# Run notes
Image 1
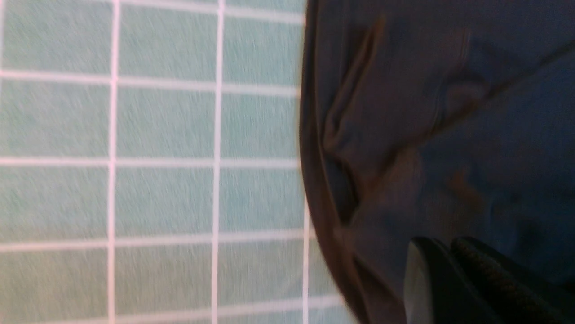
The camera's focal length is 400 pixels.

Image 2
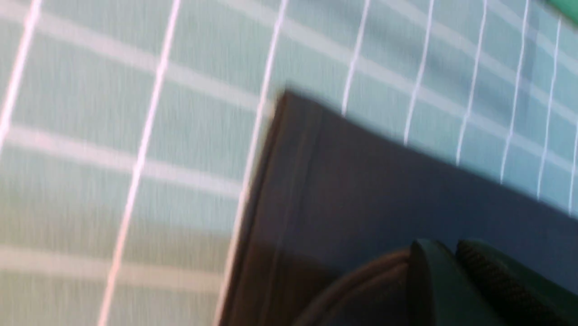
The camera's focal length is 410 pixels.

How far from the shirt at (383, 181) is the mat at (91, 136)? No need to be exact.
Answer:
6 in
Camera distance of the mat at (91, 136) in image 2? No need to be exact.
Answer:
6 in
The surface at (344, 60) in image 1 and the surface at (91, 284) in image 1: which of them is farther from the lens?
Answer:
the surface at (344, 60) in image 1
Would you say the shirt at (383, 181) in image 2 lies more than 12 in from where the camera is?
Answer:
no
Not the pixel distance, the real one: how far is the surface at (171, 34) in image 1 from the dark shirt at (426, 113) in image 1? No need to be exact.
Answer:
6 in
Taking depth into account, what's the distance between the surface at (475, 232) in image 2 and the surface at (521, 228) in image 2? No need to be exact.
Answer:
2 in
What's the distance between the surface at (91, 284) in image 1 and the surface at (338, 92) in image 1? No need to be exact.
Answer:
6 in
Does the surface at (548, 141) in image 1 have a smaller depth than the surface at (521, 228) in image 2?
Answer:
yes
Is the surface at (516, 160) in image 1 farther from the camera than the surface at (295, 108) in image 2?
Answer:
yes
